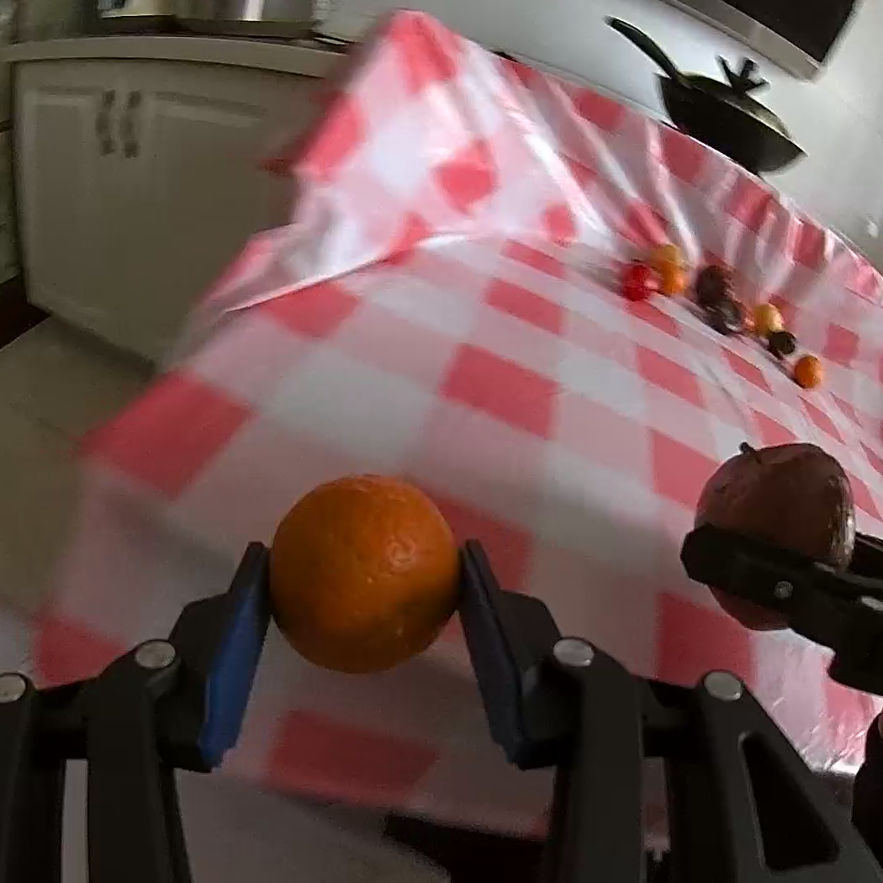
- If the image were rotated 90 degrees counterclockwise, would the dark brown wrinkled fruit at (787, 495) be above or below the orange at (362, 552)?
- above
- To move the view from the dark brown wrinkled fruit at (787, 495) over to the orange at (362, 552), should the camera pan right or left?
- left
